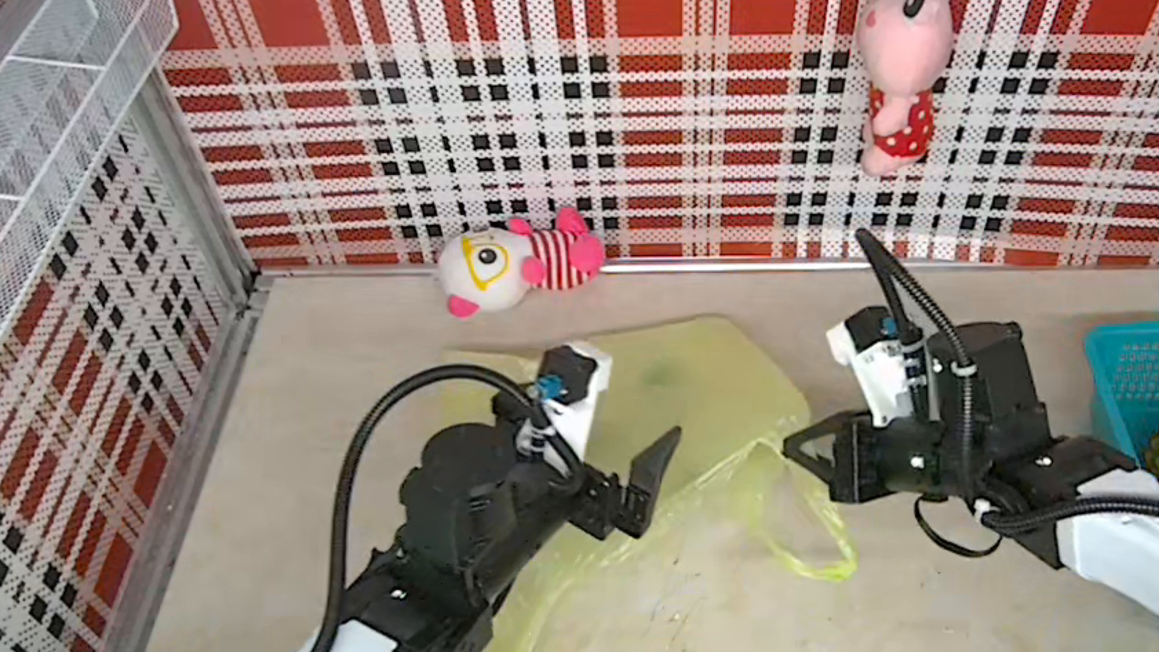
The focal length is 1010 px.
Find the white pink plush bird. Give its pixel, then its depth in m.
(481, 270), 1.141 m
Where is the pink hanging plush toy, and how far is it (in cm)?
(901, 29), 91.8 cm
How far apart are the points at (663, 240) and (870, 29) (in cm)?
41.7
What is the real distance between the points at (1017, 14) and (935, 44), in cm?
13.5
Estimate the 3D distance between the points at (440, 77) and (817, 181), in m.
0.451
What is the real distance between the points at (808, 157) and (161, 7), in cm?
68.0
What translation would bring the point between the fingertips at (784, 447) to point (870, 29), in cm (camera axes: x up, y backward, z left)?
38.2, -8.4, -8.9
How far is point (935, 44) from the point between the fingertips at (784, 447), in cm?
41.1
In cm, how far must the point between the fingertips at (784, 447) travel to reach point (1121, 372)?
43.0
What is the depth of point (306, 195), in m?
1.192
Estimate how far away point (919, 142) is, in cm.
101.3
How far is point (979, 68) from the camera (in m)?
1.078
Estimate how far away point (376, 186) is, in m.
1.191
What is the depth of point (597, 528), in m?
0.733
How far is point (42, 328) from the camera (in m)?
0.905
